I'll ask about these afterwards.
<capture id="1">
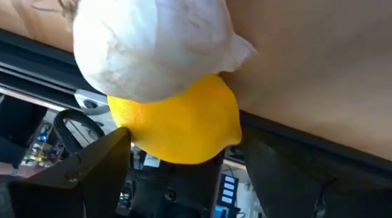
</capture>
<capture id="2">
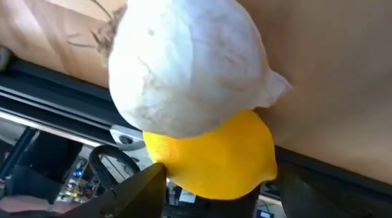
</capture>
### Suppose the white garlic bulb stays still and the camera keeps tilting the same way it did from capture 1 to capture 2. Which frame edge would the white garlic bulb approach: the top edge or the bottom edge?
The bottom edge

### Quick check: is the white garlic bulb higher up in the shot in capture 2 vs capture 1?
No

